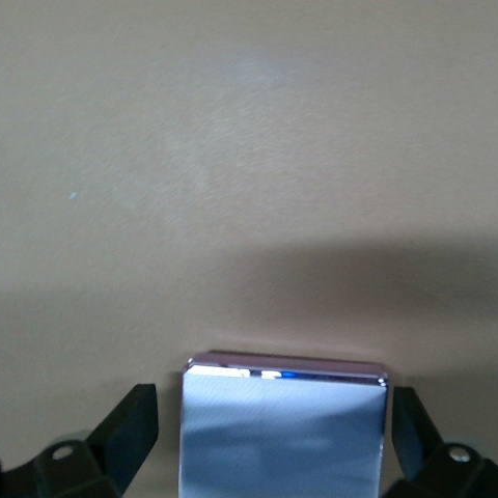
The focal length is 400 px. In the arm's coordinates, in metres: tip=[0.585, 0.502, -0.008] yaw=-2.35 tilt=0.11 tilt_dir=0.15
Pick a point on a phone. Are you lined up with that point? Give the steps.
Phone: at (276, 425)
Where the gripper would land: (279, 396)
Gap right in the picture ≈ 0.002 m
Gap up in the picture ≈ -0.002 m
Picture right, in the arm's axes = (cos(yaw), sin(yaw)) = (cos(-2.35), sin(-2.35)) = (-0.703, -0.711)
Picture up, in the arm's axes = (-sin(yaw), cos(yaw)) = (0.711, -0.703)
Move = gap right * picture right + gap up * picture up = 0.002 * (-0.703, -0.711) + (-0.002) * (0.711, -0.703) = (-0.003, 0.000) m
New position = tip + move = (0.585, 0.502) + (-0.003, 0.000) = (0.582, 0.502) m
Length of the move = sqrt((-0.003)^2 + 0.000^2) = 0.003 m
Lined up (within 0.02 m)? 0.003 < 0.02, so yes
